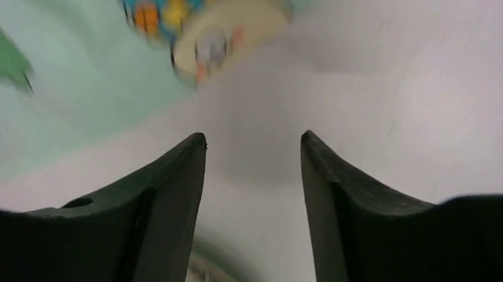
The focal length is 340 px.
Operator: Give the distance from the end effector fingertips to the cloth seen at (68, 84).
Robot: 141 mm
